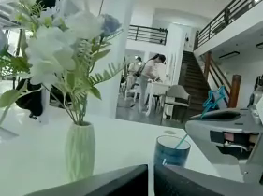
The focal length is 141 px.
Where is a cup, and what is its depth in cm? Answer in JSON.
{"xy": [172, 151], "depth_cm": 28.2}
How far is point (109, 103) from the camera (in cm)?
112.4
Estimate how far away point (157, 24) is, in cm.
686.1
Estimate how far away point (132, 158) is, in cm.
39.2
